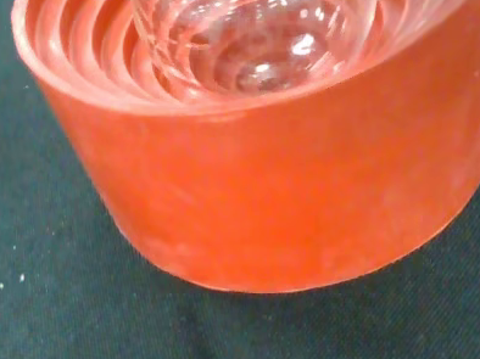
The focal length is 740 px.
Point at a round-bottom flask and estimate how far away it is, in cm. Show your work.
Location: (252, 18)
Edge pixels: (133, 5), (375, 5)
Size in pixels = 375 − 133 = 242 px
True size ≈ 4.8 cm
Depth = focal length × true size ÷ size in pixels = 740 × 4.8 ÷ 242 = 14.7 cm
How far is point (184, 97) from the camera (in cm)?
15.3
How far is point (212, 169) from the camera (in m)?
0.12
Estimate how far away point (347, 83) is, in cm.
11.3
